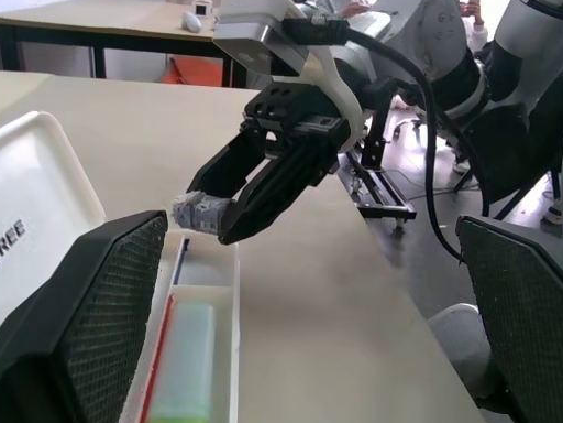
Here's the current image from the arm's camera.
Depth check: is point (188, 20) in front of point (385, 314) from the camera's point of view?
no
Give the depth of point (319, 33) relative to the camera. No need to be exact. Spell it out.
eight inches
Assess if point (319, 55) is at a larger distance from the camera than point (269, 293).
no
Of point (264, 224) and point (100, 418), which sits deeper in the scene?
point (264, 224)
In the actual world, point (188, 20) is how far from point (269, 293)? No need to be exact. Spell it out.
forty-six inches
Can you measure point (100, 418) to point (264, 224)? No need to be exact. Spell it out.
seven inches
